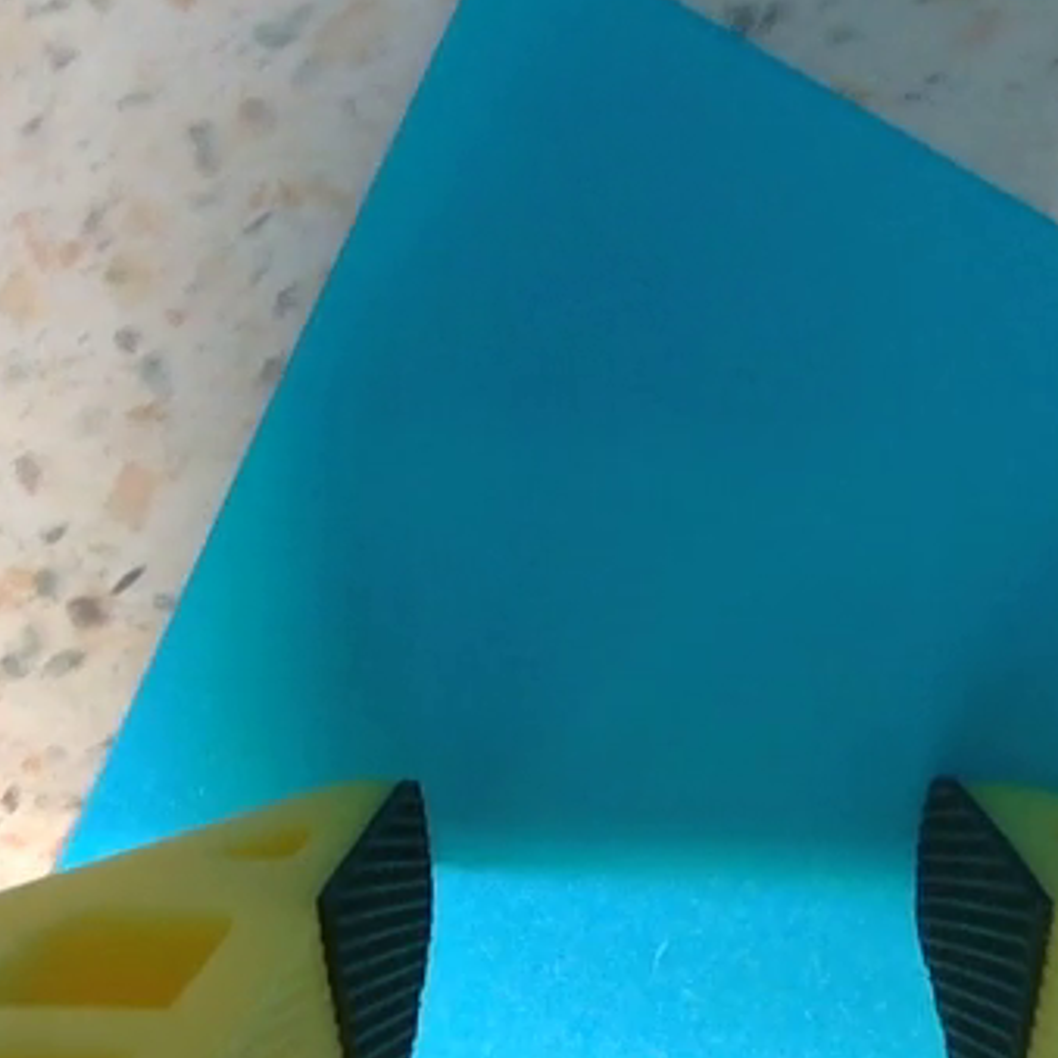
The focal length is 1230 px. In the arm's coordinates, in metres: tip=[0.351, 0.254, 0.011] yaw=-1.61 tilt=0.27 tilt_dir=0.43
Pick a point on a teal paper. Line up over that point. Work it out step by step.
Teal paper: at (722, 475)
Going straight down, the gripper lands at: (681, 824)
Offset right in the image: about 0.004 m
Offset up in the image: about 0.029 m
Image right, in the arm's axes = (cos(yaw), sin(yaw)) = (cos(-1.61), sin(-1.61)) = (-0.039, -0.999)
Image up, in the arm's axes = (-sin(yaw), cos(yaw)) = (0.999, -0.039)
Move = offset right * image right + offset up * image up = 0.004 * (-0.039, -0.999) + 0.029 * (0.999, -0.039) = (0.029, -0.005) m
New position = tip + move = (0.351, 0.254) + (0.029, -0.005) = (0.380, 0.249) m
Distance to move = sqrt(0.029^2 + (-0.005)^2) = 0.029 m
Lined up before moving (within 0.02 m)? 0.029 >= 0.02, so no
